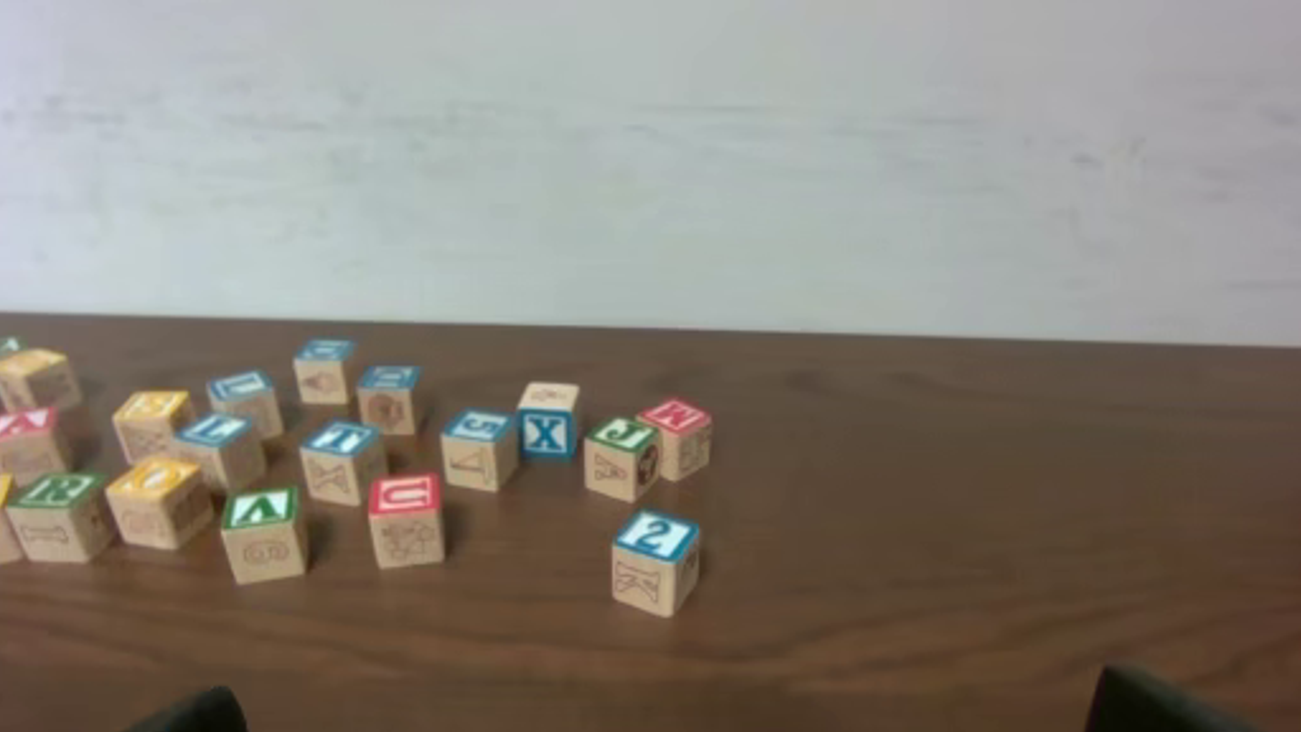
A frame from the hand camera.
Operator: Could a parallel gripper set to 2 centimetres close around the cube near column 661, row 542? (yes/no)
Robot: No
Operator: Estimate how far from the lens the cube near column 661, row 542 is.
Robot: About 34.6 centimetres
